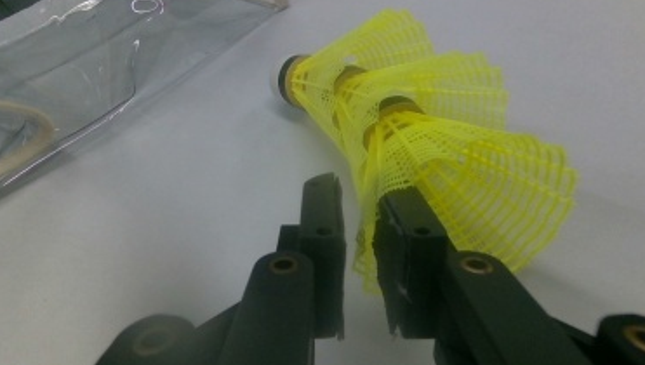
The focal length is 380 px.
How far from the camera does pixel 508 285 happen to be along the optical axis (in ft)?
0.213

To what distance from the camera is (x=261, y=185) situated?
0.174 meters

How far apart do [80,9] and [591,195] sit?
422 mm

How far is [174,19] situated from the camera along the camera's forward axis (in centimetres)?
29.8

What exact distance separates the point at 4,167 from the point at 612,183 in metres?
0.285

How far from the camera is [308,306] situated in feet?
0.198

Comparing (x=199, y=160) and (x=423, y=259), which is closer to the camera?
(x=423, y=259)

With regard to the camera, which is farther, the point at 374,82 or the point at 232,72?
the point at 232,72

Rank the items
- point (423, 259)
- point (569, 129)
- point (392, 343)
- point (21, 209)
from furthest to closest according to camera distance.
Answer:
point (21, 209) → point (569, 129) → point (392, 343) → point (423, 259)

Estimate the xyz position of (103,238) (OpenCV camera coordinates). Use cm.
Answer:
(-9.9, 2.6, 17.0)

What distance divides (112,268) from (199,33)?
18.8 centimetres

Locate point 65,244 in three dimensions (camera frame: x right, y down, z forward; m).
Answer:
(-0.118, 0.028, 0.172)

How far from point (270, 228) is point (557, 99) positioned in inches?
5.74

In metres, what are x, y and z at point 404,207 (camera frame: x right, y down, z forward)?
(0.019, 0.006, 0.086)

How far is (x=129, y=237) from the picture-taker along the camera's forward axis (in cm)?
16.8

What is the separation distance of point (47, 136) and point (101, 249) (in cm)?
8.5

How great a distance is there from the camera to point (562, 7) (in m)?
0.222

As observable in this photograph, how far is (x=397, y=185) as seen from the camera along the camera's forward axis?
0.316 ft

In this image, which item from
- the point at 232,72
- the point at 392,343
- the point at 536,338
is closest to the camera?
the point at 536,338

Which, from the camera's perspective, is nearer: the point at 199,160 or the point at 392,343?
the point at 392,343

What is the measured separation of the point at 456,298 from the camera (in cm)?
6.6

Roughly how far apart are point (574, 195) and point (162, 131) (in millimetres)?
201

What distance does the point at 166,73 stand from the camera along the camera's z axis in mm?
250
